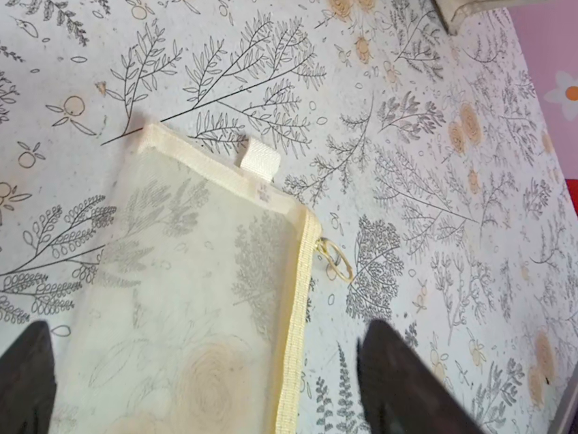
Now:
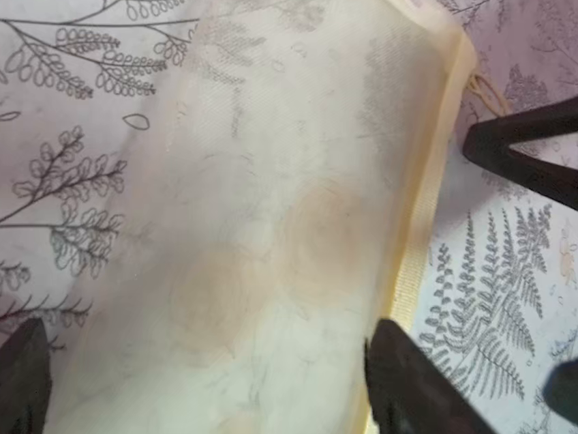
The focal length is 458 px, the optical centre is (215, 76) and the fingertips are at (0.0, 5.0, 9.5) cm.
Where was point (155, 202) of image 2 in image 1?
[77, 389]
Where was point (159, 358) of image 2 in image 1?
out of view
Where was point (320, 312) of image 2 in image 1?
out of view
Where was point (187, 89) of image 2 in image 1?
[98, 298]
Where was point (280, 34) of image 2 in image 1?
[165, 240]
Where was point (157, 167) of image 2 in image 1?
[78, 362]
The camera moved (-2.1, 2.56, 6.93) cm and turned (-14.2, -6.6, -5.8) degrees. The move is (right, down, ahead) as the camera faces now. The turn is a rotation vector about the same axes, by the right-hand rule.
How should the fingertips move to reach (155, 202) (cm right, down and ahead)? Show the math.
Same point in image 1: (77, 389)
Lens distortion: small
With the camera's turn undone = (77, 389) rotated by (14.2, 6.6, 5.8) degrees = (124, 228)
Shift in x = 124 - 155 = -31 px
Pixels from centre = 124 - 215 = -91 px
Depth = (focal length * move right - pixels from centre * move ahead) / shift = (458 * (-2.1) - (-91) * 6.93) / (-31) = (-961.8 - (-630.63)) / (-31) = -331.17 / (-31) = 10.7 cm
Right of the camera ~ -1.4 cm
Down from the camera ~ 2.7 cm
From the fingertips = (right, down, depth) - fingertips = (-1.4, 2.7, 10.7) - (0.0, 5.0, 9.5) = (-1.4, -2.3, 1.2) cm
Would the fingertips close on that exact spot? no
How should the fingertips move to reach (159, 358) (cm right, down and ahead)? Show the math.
Same point in image 1: out of view, so can't triangulate
Depth ~ 10.8 cm
Right of the camera ~ -1.3 cm
Down from the camera ~ 6.2 cm
From the fingertips = (right, down, depth) - fingertips = (-1.3, 6.2, 10.8) - (0.0, 5.0, 9.5) = (-1.3, 1.2, 1.3) cm
Would the fingertips close on that exact spot? maybe
